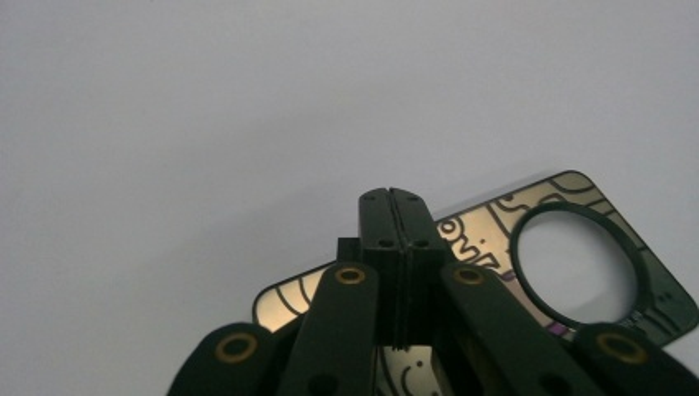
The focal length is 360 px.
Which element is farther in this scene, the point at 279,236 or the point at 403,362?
the point at 279,236

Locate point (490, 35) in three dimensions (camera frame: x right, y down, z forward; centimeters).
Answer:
(9.2, -10.5, 23.0)

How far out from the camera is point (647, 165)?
0.18 metres

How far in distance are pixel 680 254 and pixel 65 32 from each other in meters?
0.36

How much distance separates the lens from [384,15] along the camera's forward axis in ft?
0.78

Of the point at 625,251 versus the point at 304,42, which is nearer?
the point at 625,251

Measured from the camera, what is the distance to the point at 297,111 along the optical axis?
19.3cm

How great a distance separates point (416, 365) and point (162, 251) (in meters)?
0.11

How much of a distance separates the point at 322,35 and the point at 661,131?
202 millimetres

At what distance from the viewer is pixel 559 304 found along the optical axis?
145mm

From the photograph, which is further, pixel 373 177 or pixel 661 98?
pixel 661 98

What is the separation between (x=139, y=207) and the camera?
162 mm

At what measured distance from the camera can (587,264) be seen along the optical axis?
154 mm

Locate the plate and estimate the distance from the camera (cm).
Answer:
(493,230), 15.2 cm

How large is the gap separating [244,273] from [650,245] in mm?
179

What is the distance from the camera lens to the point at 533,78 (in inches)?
8.31

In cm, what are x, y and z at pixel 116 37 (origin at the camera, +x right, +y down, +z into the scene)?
(-14.5, -10.0, 22.1)

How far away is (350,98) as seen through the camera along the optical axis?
19.9cm
